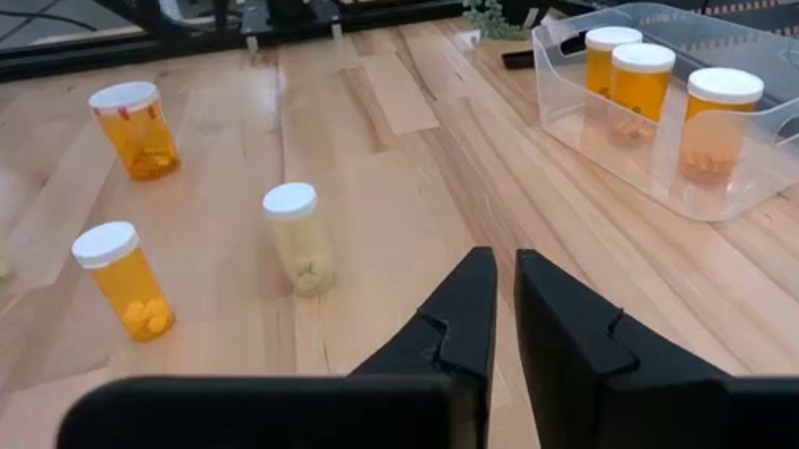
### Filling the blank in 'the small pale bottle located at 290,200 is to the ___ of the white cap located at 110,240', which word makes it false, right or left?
Left.

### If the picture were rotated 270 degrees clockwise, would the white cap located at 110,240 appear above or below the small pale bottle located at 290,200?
Below.

